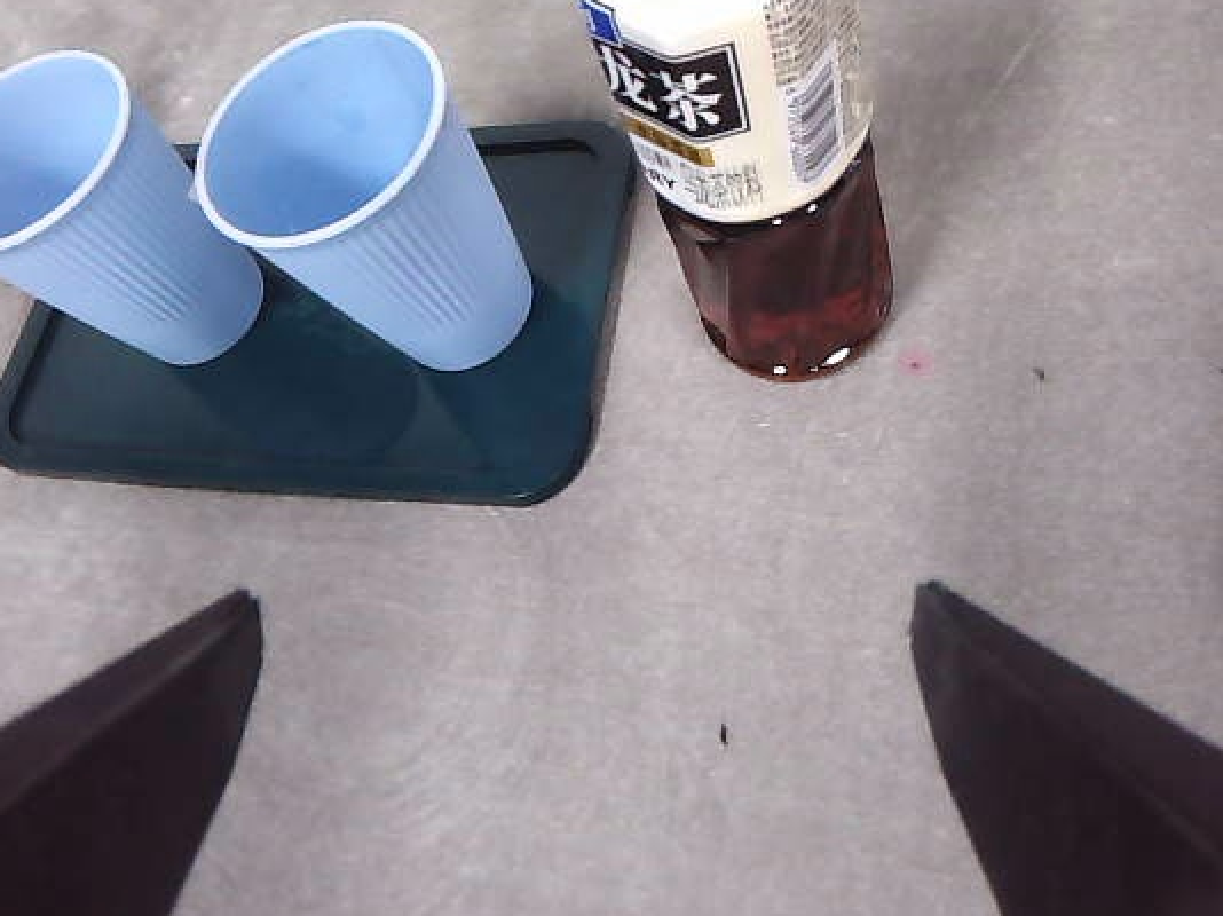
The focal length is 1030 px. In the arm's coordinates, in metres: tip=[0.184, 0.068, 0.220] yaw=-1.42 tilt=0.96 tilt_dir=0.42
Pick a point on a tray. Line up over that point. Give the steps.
Tray: pixel (294, 431)
Spot straight below the gripper: (843, 833)
Offset right in the image ≈ -0.184 m
Offset up in the image ≈ 0.144 m
Image right, in the arm's axes = (cos(yaw), sin(yaw)) = (cos(-1.42), sin(-1.42)) = (0.150, -0.989)
Image up, in the arm's axes = (-sin(yaw), cos(yaw)) = (0.989, 0.150)
Move = offset right × image right + offset up × image up = -0.184 × (0.150, -0.989) + 0.144 × (0.989, 0.150) = (0.115, 0.204) m
Goal = tip + move = (0.184, 0.068) + (0.115, 0.204) = (0.299, 0.272) m
Distance to move = √(0.115² + 0.204²) = 0.234 m
Lined up to begin with (within 0.02 m)? 0.234 ≥ 0.02, so no
